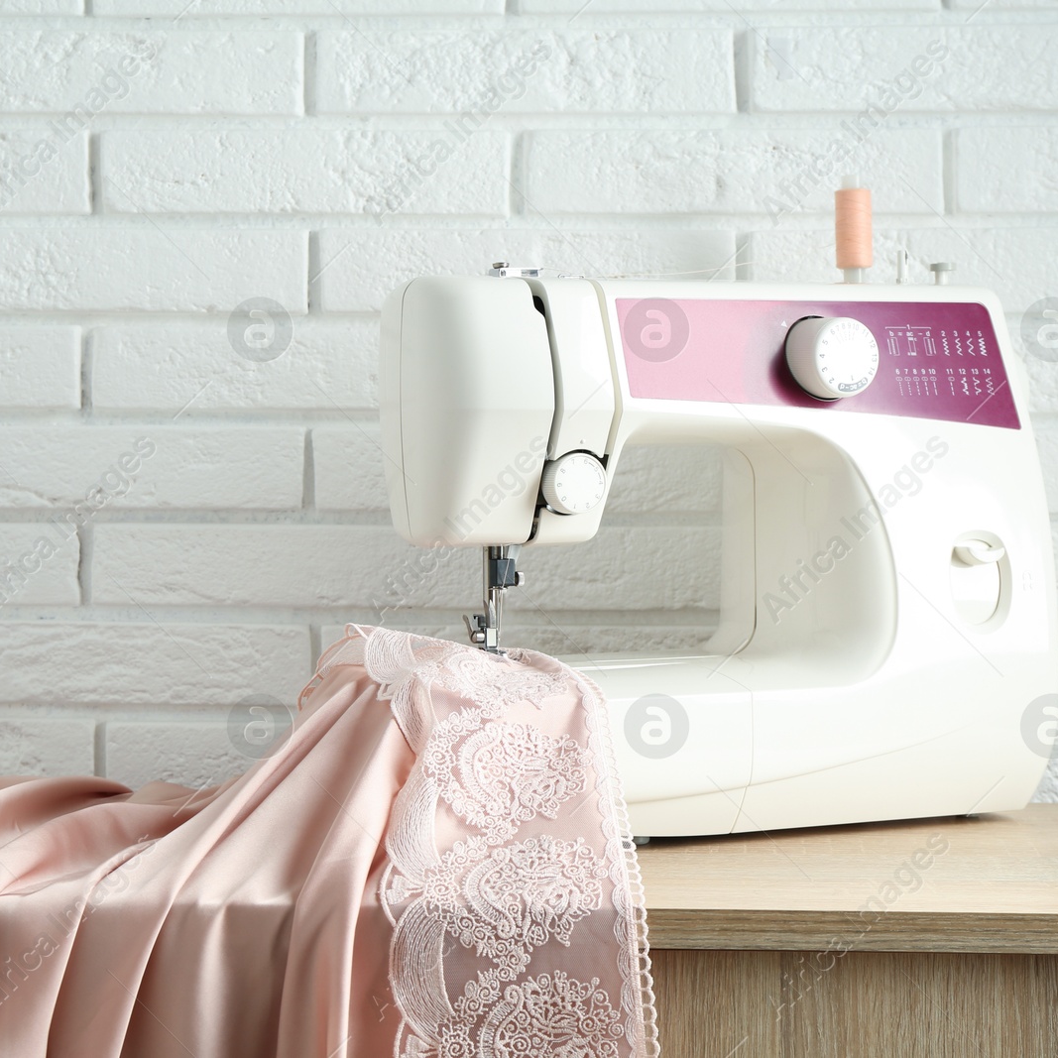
Say the depth of the pink control panel. No need to be exact.
about 74 cm
how far away is the peach thread spool from the camera in this shot
No need to be exact.
about 86 cm
From this vantage point, how far off is the white sewing machine body? No need to be exact.
about 78 cm
Work out how far pixel (143, 304) is from the camera's viewpoint. No need to be exact.
about 94 cm
Please tell me the depth of pixel (802, 159) as seen from the camera. No need to be exact.
about 94 cm
How far away does pixel (593, 161) sit from the point where this was shot? No need to be exact.
about 94 cm
Pixel (243, 39) is how far from the camera? No need to be exact.
about 94 cm
